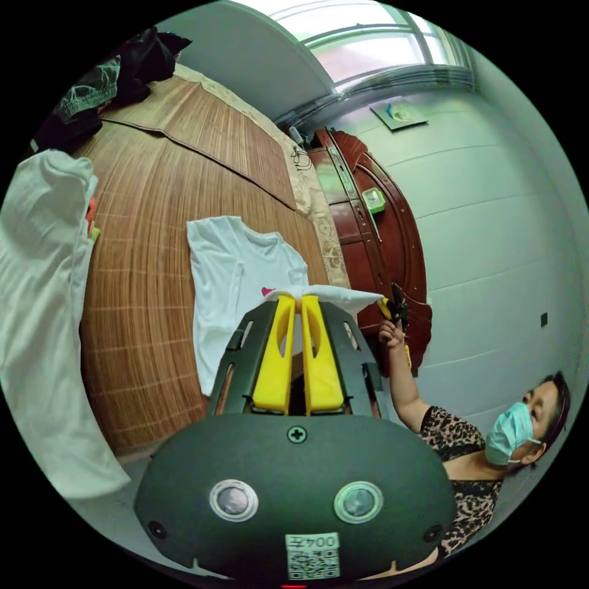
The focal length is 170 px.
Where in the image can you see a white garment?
(37, 319)

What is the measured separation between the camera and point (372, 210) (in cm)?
156.6

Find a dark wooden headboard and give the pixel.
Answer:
[369,245]

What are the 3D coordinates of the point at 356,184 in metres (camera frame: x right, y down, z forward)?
(0.644, -1.230, 1.564)

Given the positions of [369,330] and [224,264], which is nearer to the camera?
[224,264]

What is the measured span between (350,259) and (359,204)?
0.617 metres

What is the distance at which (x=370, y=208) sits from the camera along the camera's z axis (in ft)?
5.094

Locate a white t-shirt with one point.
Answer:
(229, 287)

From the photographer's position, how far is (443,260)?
1.370 meters

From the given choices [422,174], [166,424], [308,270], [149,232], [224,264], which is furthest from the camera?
[422,174]

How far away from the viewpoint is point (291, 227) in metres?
1.021

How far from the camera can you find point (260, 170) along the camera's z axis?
0.851m

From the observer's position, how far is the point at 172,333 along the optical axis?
0.351m

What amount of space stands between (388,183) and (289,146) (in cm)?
115.7

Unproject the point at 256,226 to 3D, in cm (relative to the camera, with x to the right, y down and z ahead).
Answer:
(-18.4, -33.0, 72.9)

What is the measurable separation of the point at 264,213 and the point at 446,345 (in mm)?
2022

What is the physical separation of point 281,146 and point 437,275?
2.005 metres

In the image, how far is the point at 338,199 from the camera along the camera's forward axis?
5.192 feet

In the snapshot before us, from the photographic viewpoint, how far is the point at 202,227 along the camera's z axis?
18.89 inches

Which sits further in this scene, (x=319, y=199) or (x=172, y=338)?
(x=319, y=199)
